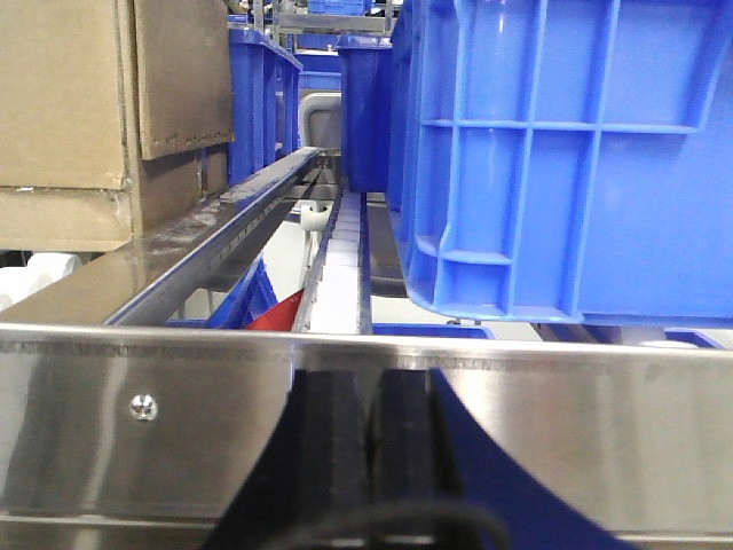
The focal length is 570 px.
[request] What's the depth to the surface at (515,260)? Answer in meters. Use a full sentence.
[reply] From the viewpoint of this photo, the surface at (515,260) is 0.244 metres away.
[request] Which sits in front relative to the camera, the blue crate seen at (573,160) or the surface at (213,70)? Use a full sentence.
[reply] Between the blue crate seen at (573,160) and the surface at (213,70), the lens is nearest to the blue crate seen at (573,160).
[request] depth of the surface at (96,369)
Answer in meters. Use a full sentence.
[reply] The camera sees the surface at (96,369) at a depth of 0.187 metres.
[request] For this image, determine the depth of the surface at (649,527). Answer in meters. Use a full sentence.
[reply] The surface at (649,527) appears at a camera distance of 0.200 metres.
